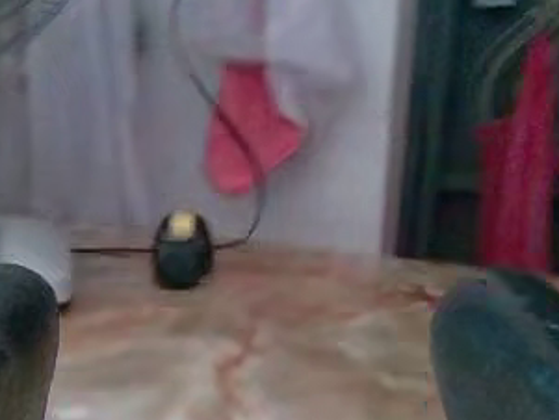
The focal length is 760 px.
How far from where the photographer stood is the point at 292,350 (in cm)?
60.4

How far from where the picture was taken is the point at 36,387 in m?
0.087

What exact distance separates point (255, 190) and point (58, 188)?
0.901ft

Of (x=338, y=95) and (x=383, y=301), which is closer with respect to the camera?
(x=383, y=301)

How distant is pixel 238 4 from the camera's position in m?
0.931

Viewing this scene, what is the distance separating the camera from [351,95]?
3.155 ft

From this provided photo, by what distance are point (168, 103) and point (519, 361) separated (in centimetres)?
93.4

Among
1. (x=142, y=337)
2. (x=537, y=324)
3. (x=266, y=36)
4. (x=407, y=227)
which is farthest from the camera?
(x=407, y=227)

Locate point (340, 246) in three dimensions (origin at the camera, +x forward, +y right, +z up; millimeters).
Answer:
(995, 78, -48)

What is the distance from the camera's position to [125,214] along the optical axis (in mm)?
986

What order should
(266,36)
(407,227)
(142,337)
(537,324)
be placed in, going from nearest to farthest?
(537,324), (142,337), (266,36), (407,227)

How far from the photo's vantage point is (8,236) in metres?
0.716

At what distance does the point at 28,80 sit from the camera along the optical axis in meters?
0.997

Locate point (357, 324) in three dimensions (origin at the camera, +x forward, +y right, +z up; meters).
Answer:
(0.670, 0.068, -0.102)

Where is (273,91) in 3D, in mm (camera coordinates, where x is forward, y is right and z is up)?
(932, -9, 142)

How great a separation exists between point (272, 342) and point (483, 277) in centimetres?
52.4

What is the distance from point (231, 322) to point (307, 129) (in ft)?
1.158

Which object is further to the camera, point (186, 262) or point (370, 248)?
point (370, 248)

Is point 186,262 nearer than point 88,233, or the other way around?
point 186,262

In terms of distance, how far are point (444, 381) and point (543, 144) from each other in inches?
33.95

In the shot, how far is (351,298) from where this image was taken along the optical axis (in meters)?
0.737

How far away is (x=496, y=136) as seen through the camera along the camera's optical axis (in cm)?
94.9

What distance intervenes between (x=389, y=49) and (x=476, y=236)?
28.9 cm
